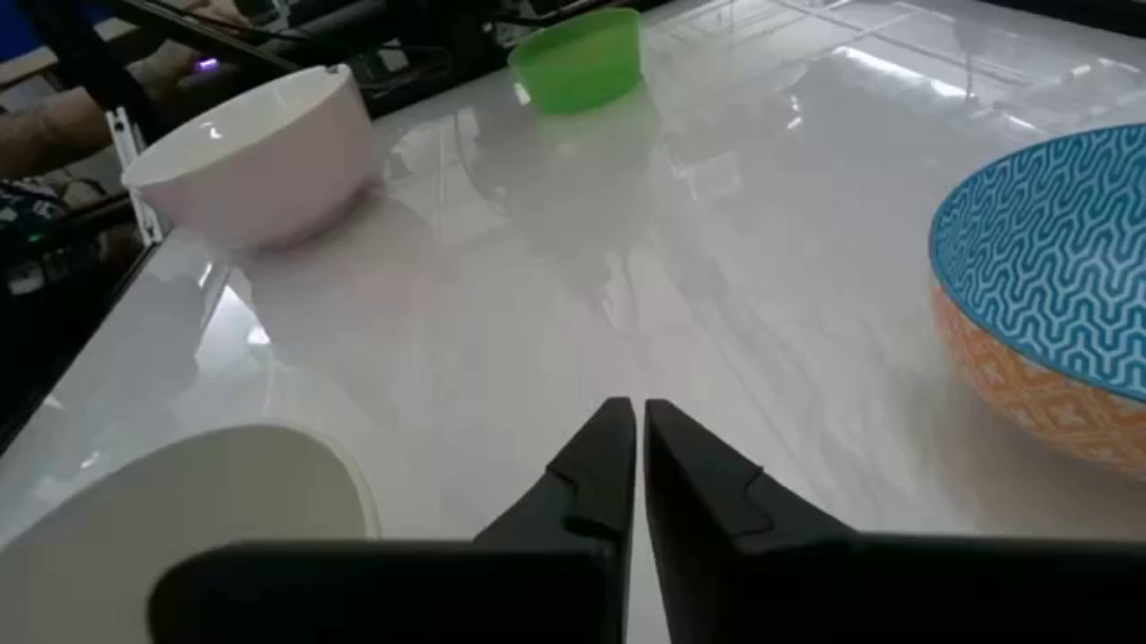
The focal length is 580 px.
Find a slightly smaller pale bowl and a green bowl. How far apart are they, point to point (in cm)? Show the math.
Slightly smaller pale bowl: pixel (260, 169), depth ≈ 38.3 cm
Green bowl: pixel (575, 63), depth ≈ 46.0 cm
Offset across the image ≈ 23.4 cm
Depth offset = 46.0 - 38.3 = 7.7 cm
Total distance = √(offset across the image² + depth offset²) = √(23.4² + 7.7²) = 24.6 cm
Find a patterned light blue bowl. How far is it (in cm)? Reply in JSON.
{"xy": [1032, 197], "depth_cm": 19.6}
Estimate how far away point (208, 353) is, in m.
0.369
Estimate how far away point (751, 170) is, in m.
0.330
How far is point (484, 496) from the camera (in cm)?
22.6
